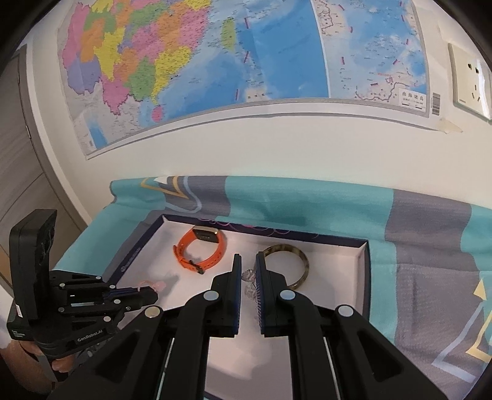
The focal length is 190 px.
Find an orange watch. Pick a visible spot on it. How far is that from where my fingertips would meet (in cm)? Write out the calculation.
Where the fingertips would meet: at (248, 264), depth ~ 12.9 cm
Orange watch: at (205, 234), depth ~ 24.8 cm
Forward = object depth - fingertip depth = 24.8 - 12.9 = 11.9 cm
Right of the fingertips ~ -5.6 cm
Down from the fingertips ~ -0.8 cm
Straight-line distance = sqrt(forward**2 + right**2 + down**2) = sqrt(11.9**2 + (-5.6)**2 + (-0.8)**2) = 13.2 cm
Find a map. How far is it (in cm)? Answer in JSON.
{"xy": [234, 66], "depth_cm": 18.5}
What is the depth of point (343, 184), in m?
0.231
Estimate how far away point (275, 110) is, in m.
0.210
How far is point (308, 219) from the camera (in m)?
0.266
